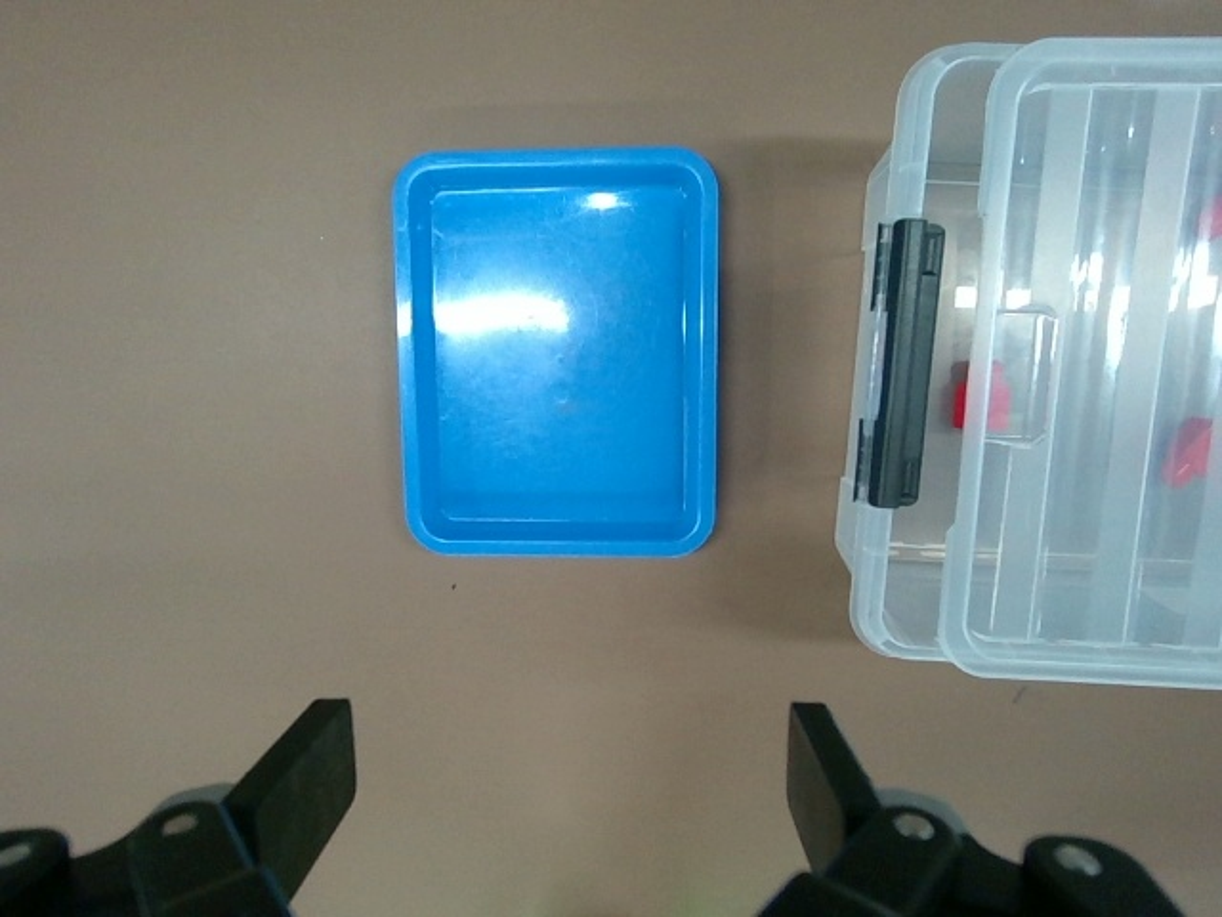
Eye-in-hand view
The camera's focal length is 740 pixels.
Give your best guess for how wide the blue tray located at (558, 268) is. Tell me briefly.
Approximately 262 mm.
